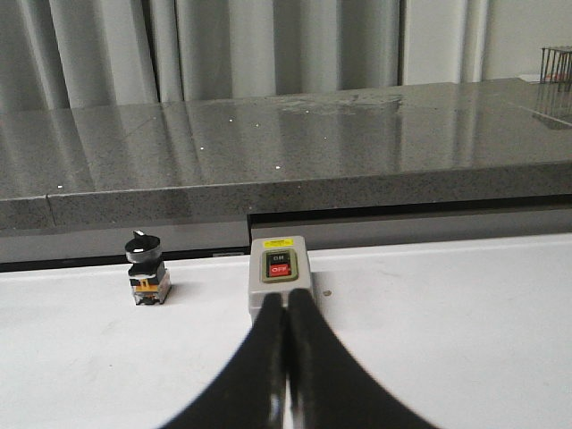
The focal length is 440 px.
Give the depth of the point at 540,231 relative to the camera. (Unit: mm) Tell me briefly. The point at 540,231 sits 535 mm from the camera.
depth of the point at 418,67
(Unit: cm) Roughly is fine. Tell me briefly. Seen from the camera, the point at 418,67 lies at a depth of 107 cm.
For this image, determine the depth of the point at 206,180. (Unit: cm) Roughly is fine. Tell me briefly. The z-distance from the camera to the point at 206,180 is 51 cm.
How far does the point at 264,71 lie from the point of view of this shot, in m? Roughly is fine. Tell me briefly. From the lens, the point at 264,71 is about 1.09 m away.
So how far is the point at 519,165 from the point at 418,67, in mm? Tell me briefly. The 3D distance between the point at 519,165 and the point at 418,67 comes to 652 mm.
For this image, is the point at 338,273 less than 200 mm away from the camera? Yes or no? No
